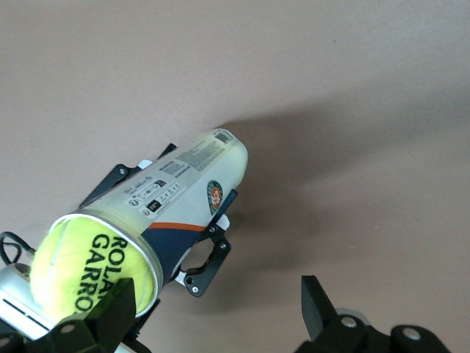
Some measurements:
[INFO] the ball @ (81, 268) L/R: left
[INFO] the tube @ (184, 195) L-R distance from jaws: left 2.2 cm
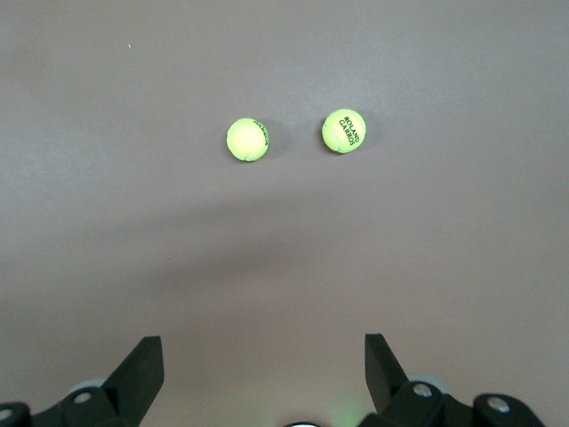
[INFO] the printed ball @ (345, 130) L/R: right
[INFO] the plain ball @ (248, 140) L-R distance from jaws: left 4.5 cm
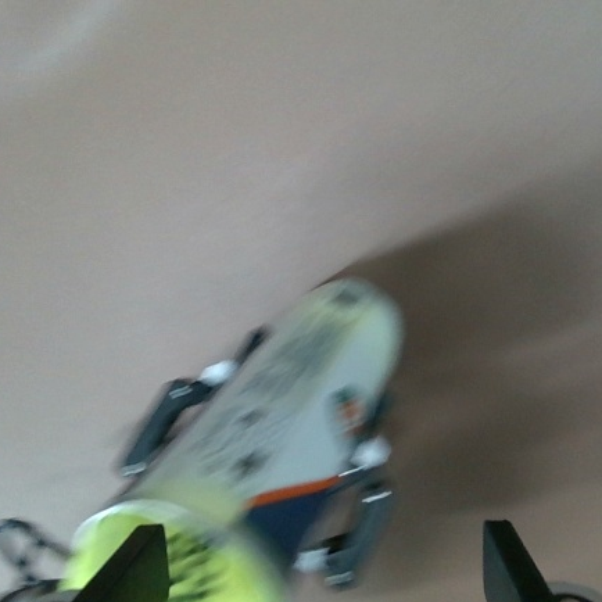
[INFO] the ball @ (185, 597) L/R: left
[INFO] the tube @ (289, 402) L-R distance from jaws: left 1.8 cm
